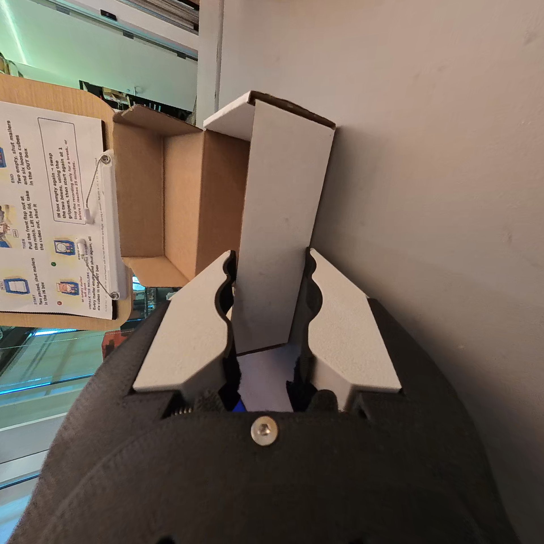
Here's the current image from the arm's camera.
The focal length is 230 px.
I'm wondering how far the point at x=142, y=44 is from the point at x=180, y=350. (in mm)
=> 4536 millimeters
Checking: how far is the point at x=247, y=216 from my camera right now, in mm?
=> 122 millimeters
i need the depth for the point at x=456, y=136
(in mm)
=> 81 millimeters
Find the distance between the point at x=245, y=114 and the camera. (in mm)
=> 126 millimeters
